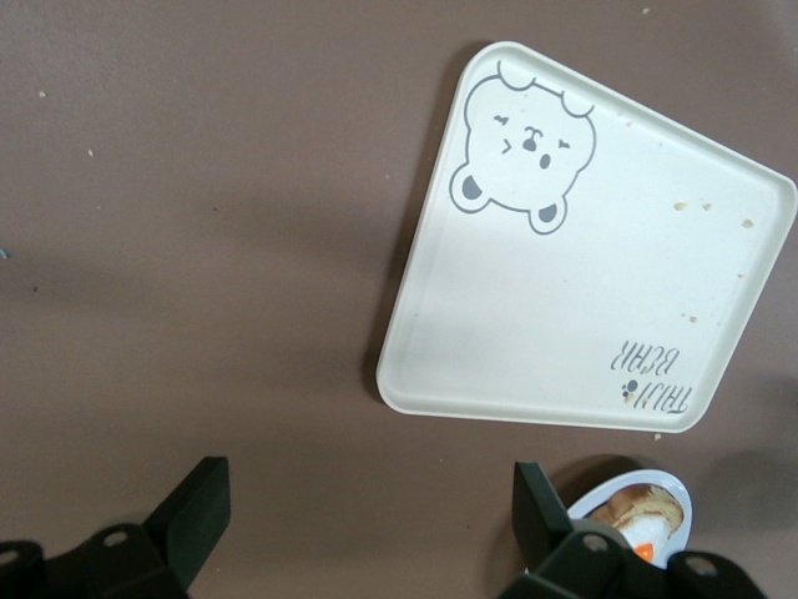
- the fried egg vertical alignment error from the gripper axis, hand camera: Down: 16.6 centimetres.
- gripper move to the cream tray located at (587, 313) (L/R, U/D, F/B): Right: 16.8 centimetres, up: 3.3 centimetres and forward: 25.3 centimetres.
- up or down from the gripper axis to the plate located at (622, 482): Down.
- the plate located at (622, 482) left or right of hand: Right.
